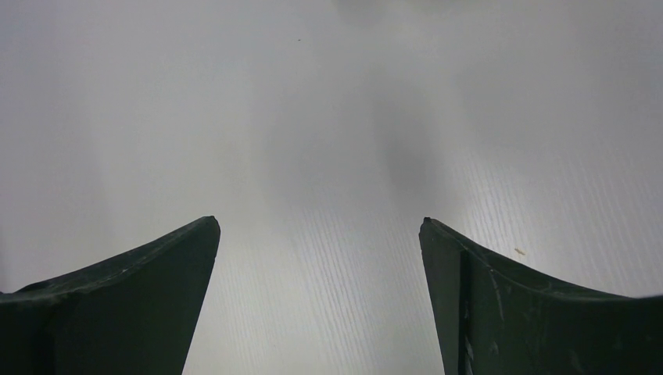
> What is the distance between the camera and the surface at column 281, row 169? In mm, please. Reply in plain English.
It's roughly 312 mm from the lens.
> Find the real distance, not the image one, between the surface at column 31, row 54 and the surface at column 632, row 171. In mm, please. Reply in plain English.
Roughly 634 mm.
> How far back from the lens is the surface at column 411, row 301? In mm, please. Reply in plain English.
It's about 275 mm away.
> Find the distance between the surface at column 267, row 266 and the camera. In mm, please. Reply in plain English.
Roughly 316 mm from the viewpoint.
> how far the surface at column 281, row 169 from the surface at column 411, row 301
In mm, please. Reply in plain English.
Somewhere around 161 mm.
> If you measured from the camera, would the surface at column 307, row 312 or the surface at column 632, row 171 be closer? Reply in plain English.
the surface at column 632, row 171
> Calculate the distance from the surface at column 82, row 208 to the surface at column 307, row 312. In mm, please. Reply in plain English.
Just about 296 mm.
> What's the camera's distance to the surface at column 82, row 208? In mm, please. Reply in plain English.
It's roughly 389 mm from the lens.
